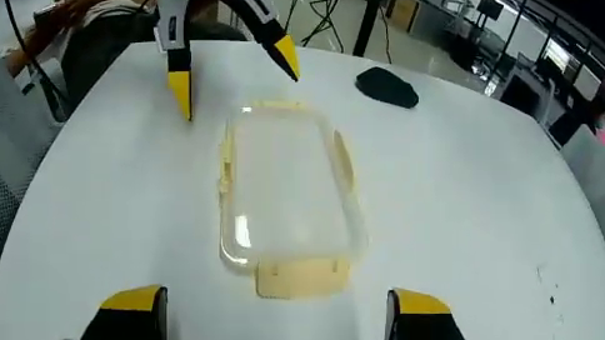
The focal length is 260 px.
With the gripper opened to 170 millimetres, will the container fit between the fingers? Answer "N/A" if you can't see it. yes
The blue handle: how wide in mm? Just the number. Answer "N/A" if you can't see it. N/A
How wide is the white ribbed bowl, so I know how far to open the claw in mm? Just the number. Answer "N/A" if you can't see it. N/A
